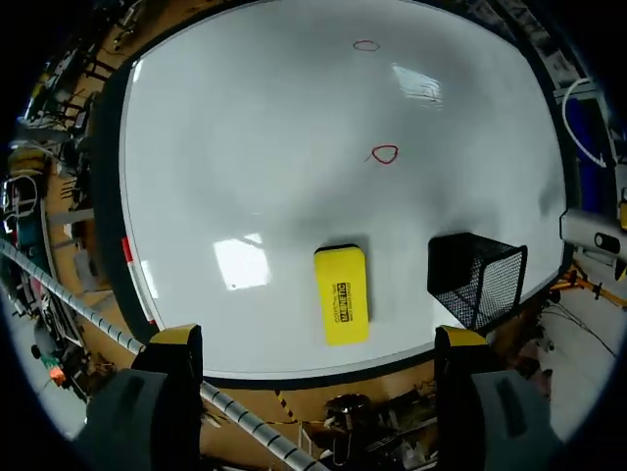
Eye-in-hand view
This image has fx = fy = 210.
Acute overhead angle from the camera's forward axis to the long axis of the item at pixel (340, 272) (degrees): 12
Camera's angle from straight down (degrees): 10
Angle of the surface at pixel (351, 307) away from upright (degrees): 90
